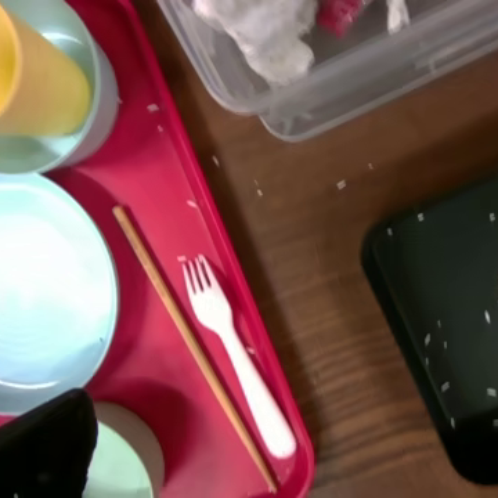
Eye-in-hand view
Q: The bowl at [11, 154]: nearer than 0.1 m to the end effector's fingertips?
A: no
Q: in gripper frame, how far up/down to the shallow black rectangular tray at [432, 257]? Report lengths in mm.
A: The up/down offset of the shallow black rectangular tray at [432, 257] from the tool axis, in the tool frame, is 62 mm down.
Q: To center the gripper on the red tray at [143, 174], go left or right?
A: Left, no doubt.
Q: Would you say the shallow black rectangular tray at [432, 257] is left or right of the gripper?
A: It's right for the shallow black rectangular tray at [432, 257].
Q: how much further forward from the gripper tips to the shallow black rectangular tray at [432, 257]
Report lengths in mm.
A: It's 203 mm.
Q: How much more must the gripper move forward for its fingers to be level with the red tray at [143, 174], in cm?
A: The red tray at [143, 174] is 24 cm ahead.
